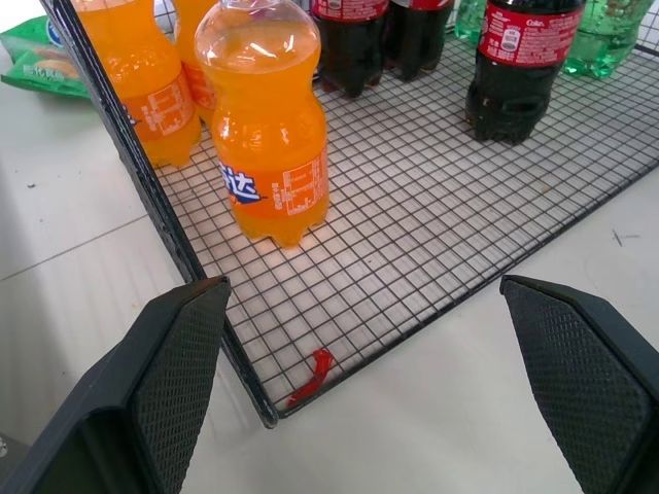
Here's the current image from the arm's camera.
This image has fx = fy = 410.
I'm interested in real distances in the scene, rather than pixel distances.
distance from the spot at pixel (559,290) to the spot at pixel (455,148): 10.0 inches
real distance the spot at pixel (444,68) to the spot at pixel (594,100): 5.3 inches
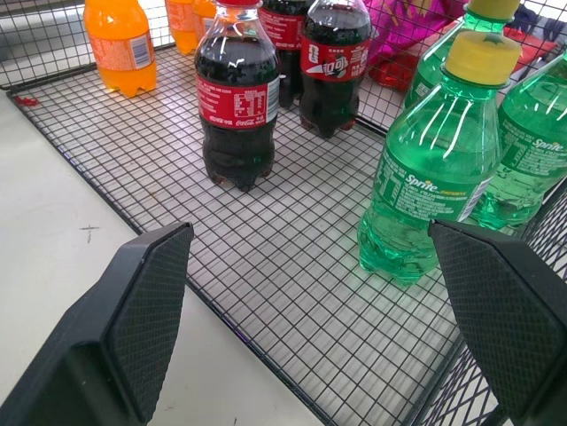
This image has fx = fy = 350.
distance from the spot at pixel (301,227) to the spot at pixel (346,245): 1.5 inches
real distance the spot at pixel (295,235) to the spot at pixel (219,56): 5.6 inches
